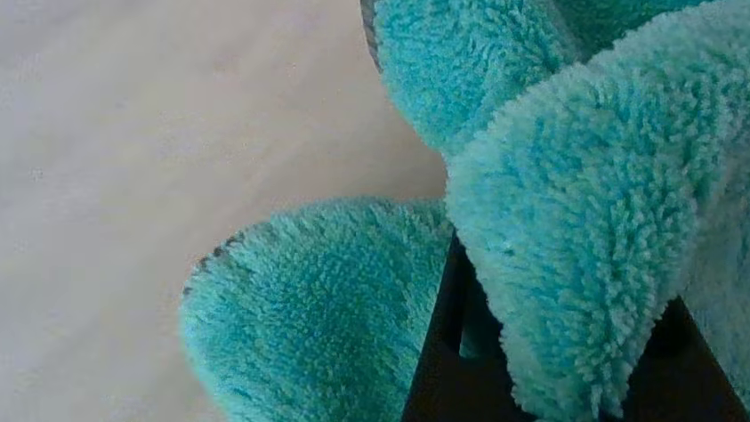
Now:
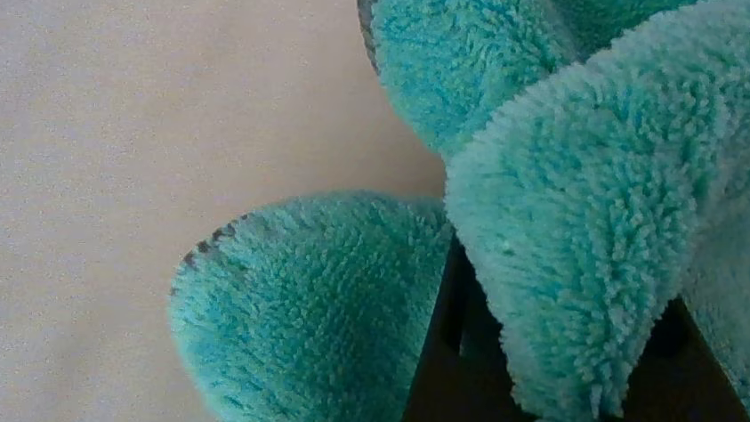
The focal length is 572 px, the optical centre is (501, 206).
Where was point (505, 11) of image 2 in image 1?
moved
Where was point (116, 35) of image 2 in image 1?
out of view
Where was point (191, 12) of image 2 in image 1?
out of view
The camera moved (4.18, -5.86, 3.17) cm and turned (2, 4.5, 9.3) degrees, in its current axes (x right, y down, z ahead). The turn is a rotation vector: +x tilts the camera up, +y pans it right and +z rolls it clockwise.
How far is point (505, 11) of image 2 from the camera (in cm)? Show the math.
In image 1: it moved, so can't triangulate
Depth by eye ≈ 9.7 cm
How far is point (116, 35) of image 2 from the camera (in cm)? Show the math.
In image 1: out of view, so can't triangulate
Depth by eye ≈ 14.7 cm
